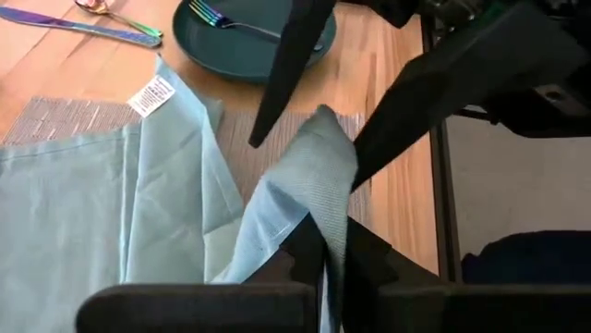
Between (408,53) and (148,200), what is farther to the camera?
(408,53)

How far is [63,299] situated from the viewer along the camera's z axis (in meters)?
0.232

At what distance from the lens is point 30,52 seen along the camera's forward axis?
347 millimetres

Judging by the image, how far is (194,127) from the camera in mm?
319

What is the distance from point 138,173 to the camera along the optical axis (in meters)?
0.294

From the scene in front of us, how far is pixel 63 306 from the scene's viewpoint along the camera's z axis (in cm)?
23.0

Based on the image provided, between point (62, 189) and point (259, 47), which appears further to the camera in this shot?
point (259, 47)

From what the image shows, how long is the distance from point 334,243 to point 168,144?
26.9cm

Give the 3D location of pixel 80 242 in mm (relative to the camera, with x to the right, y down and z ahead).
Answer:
(-188, 63, 255)

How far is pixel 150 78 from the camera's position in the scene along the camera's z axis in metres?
0.348

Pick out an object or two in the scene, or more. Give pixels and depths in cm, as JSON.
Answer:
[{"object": "raised peak", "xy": [322, 139], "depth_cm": 10.9}]

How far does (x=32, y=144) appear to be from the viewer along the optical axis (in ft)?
0.961

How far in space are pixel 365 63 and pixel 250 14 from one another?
0.172 meters

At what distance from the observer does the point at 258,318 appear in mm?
36

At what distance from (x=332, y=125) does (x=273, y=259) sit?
0.200ft

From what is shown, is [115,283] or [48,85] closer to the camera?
[115,283]

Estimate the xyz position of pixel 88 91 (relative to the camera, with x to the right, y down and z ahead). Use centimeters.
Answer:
(-23.4, -8.8, 33.0)

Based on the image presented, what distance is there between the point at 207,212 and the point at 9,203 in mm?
174
